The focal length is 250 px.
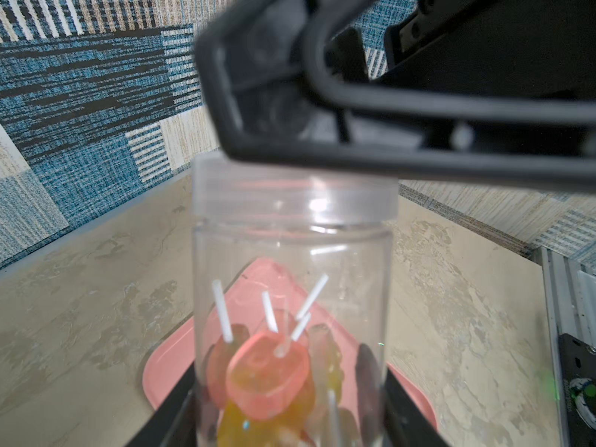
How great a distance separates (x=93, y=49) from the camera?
34.8cm

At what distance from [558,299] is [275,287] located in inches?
24.46

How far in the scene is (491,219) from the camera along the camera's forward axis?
0.577 metres

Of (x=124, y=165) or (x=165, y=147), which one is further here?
(x=165, y=147)

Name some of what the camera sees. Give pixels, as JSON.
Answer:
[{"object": "clear jar", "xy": [292, 248]}, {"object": "candies", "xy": [269, 375]}]

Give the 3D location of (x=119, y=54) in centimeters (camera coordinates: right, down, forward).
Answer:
(-28.0, -24.8, 37.6)

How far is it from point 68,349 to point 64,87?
0.334 metres

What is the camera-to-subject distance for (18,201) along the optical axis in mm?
359

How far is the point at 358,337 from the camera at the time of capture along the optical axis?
36.2cm

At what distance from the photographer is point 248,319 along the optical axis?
0.063 m

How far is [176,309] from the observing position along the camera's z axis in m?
0.351

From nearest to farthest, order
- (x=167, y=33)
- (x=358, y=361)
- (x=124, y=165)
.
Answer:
(x=358, y=361)
(x=167, y=33)
(x=124, y=165)

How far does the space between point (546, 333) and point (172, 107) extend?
75.1 cm

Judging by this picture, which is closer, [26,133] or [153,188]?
[26,133]

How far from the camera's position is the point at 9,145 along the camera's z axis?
1.061ft

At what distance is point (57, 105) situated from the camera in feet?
1.132

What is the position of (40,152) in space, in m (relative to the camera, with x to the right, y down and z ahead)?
(-0.381, -0.098, 0.356)

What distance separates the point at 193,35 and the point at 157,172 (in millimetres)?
263
